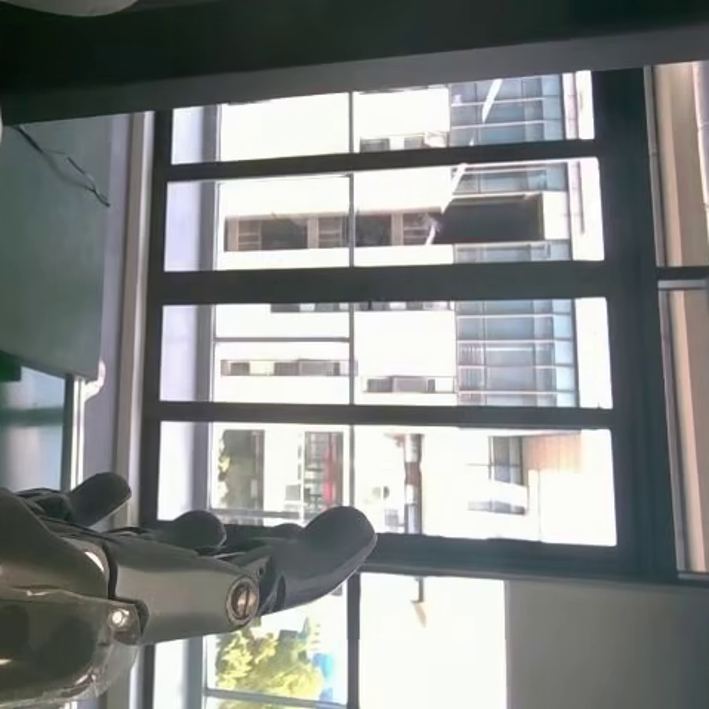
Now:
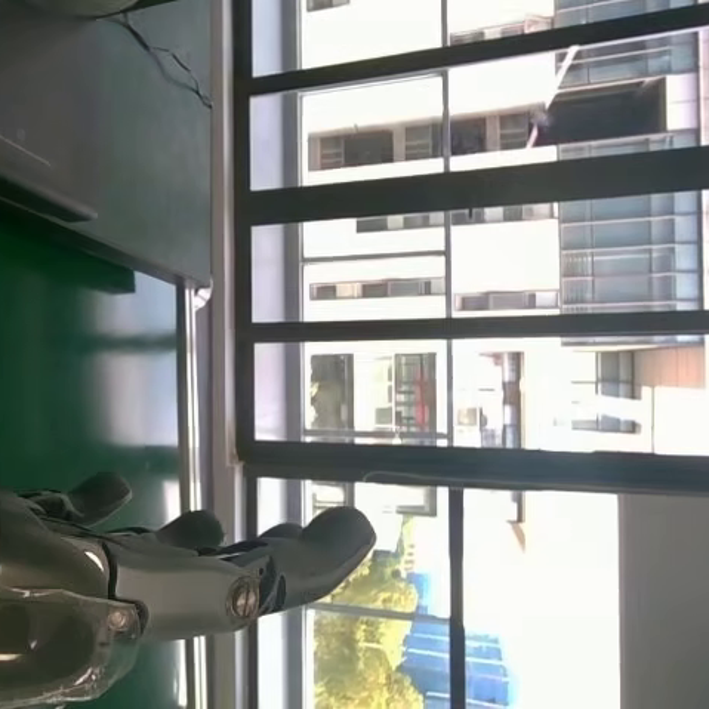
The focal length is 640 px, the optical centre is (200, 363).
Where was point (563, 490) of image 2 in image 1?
[455, 576]
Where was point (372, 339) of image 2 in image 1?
[281, 418]
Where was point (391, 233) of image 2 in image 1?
[302, 315]
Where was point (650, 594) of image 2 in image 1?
[534, 680]
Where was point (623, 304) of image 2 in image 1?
[506, 398]
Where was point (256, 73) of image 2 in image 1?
[175, 161]
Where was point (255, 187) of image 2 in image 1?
[169, 267]
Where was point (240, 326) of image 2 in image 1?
[147, 402]
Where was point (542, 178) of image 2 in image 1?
[434, 279]
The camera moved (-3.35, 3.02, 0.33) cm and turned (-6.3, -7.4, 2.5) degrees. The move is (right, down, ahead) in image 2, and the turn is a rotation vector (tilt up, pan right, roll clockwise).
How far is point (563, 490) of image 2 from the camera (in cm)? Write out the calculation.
Match in image 1: (455, 576)
Lens distortion: small
Corrected for the turn = (455, 576) rotated by (6.3, 7.4, -2.5) degrees = (555, 498)
Parallax in x = 555 - 563 = -8 px, too small to triangulate
Estimated depth: about 227.2 cm
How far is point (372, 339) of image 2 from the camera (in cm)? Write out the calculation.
Match in image 1: (281, 418)
Lens distortion: small
Corrected for the turn = (281, 418) rotated by (6.3, 7.4, -2.5) degrees = (367, 342)
Parallax in x = 367 - 372 = -5 px, too small to triangulate
Estimated depth: about 269.0 cm
